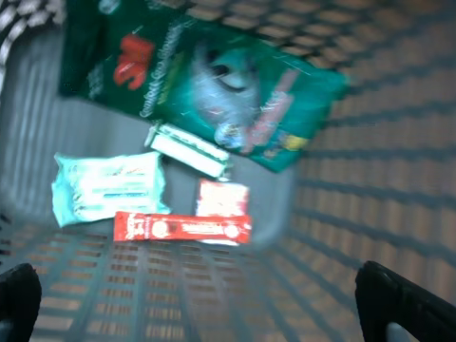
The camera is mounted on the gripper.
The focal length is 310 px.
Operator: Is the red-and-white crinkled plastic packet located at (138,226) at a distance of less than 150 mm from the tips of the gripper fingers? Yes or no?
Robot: No.
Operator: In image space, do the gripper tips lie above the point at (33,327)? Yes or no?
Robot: Yes.
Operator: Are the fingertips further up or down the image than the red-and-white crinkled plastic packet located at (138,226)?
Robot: Down.
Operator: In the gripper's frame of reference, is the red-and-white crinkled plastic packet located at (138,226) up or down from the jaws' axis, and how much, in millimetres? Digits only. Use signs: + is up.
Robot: -140
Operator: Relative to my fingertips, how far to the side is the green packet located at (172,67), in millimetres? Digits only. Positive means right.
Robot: -31
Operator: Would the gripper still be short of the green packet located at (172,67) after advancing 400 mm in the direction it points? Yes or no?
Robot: No.
